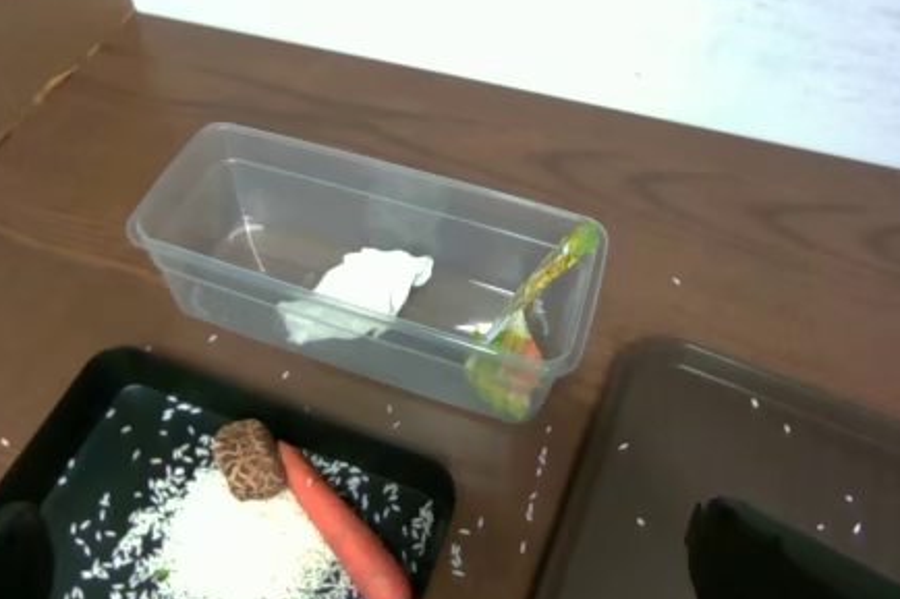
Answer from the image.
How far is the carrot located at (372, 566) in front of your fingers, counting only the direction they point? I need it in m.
0.216 m
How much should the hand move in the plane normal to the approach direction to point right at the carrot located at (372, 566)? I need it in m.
0.001 m to the left and 0.246 m down
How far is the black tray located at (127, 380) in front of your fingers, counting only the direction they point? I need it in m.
0.344 m
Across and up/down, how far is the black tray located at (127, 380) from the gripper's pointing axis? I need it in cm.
18.1 cm to the left and 19.9 cm down
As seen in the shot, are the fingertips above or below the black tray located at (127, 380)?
below
